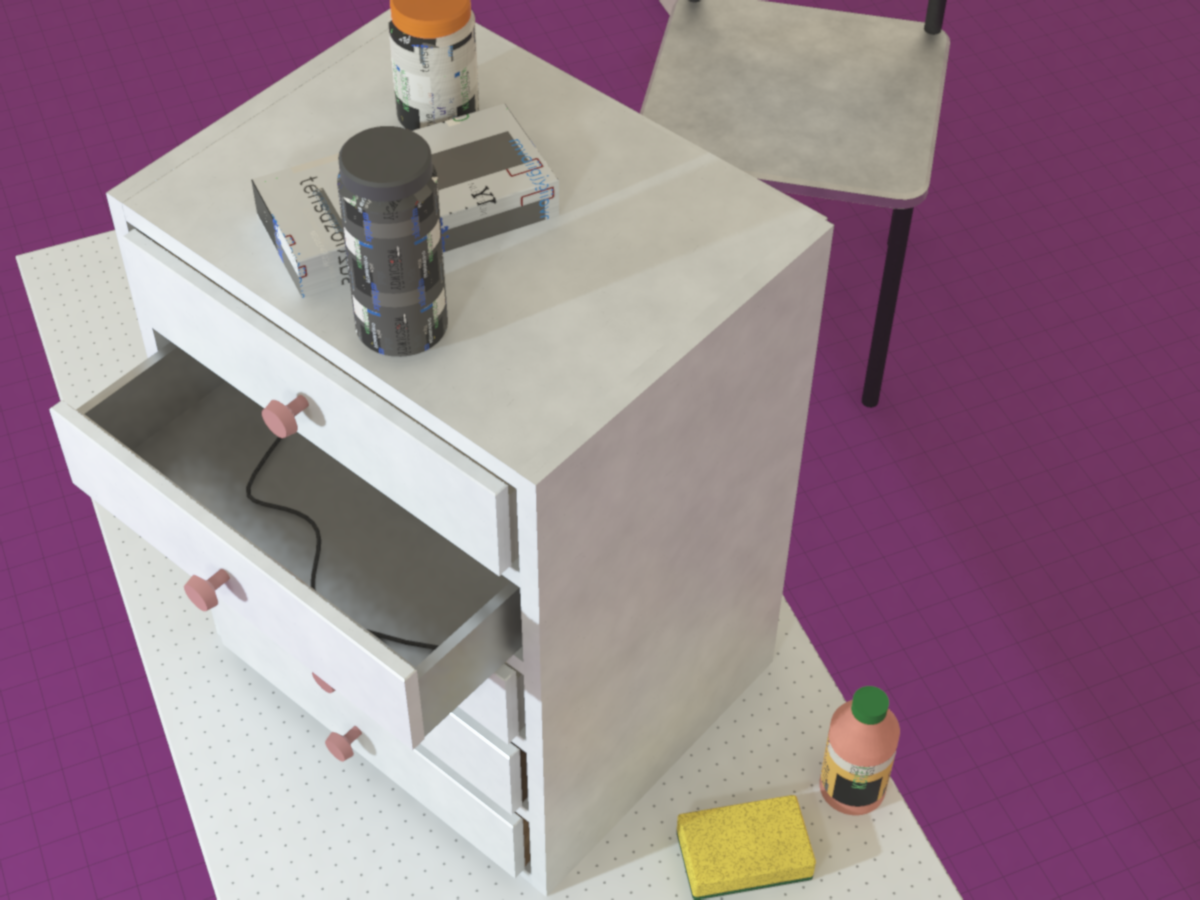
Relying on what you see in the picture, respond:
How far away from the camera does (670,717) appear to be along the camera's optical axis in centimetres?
160.8

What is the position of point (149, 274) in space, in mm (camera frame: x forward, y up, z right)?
(1356, 126, -323)

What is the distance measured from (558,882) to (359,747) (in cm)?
21.2

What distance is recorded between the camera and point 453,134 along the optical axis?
1344 millimetres

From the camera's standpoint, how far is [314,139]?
139.2 cm

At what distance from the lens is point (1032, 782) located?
2614 mm

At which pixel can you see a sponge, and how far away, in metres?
(745, 847), 1.595 metres

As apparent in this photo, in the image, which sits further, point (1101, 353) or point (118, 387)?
point (1101, 353)

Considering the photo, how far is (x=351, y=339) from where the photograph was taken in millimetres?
1260

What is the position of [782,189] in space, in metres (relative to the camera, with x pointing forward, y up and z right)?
(2.746, 0.379, 0.265)

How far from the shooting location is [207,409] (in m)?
1.498

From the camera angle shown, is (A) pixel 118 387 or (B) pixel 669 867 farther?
(B) pixel 669 867

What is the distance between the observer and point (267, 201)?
4.253 ft

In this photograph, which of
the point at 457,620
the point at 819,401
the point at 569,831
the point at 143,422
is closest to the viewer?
the point at 457,620

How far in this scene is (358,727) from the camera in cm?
162.5

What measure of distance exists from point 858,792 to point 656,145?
1.948ft

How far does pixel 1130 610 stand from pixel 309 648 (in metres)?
1.791

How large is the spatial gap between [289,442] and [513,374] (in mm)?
303
